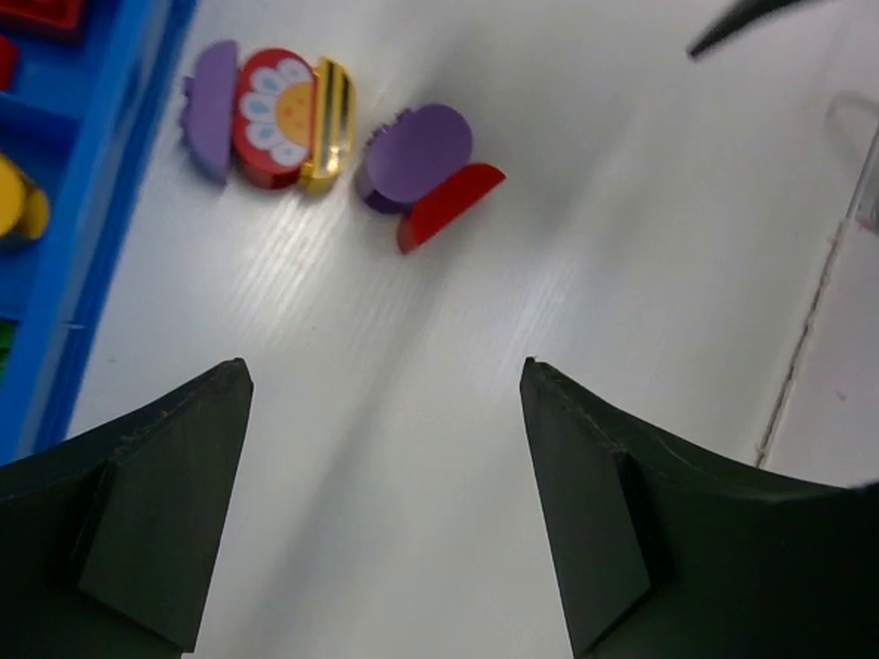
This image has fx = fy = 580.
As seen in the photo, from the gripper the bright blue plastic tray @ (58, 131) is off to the left.
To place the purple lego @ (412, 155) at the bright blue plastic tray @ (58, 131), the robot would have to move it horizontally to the left in the image.
